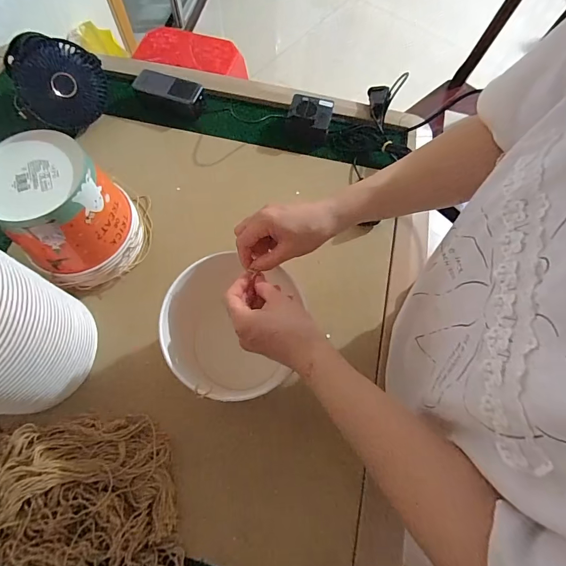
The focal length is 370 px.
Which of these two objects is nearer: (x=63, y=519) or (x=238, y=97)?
(x=63, y=519)

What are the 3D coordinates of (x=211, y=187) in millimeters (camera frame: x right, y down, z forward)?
(-127, -171, 628)

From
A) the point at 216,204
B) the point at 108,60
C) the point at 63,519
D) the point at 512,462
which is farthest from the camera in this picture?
the point at 108,60

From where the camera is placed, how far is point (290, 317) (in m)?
0.363

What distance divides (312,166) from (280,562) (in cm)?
55.7

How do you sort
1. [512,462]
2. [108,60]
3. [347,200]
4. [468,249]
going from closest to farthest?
[512,462], [468,249], [347,200], [108,60]

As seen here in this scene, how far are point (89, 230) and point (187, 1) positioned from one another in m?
2.002

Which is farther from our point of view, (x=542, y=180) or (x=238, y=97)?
(x=238, y=97)

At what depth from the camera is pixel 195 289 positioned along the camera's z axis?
1.711 feet

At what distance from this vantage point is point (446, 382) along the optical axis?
325mm

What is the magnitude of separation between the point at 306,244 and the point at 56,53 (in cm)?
58.7

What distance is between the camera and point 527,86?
319 millimetres

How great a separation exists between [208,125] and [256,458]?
549 millimetres

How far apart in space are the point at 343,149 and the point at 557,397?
549 millimetres

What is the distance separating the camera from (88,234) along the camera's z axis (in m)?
0.456

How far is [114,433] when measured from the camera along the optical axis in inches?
18.72

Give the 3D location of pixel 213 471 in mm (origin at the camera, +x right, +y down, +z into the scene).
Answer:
(-87, 224, 480)

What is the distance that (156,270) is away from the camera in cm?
60.5

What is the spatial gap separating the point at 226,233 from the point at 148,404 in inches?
11.51

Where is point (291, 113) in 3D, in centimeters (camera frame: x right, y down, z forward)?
(1.4, -30.9, 63.4)

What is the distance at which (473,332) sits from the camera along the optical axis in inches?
11.86

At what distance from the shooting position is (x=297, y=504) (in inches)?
18.85
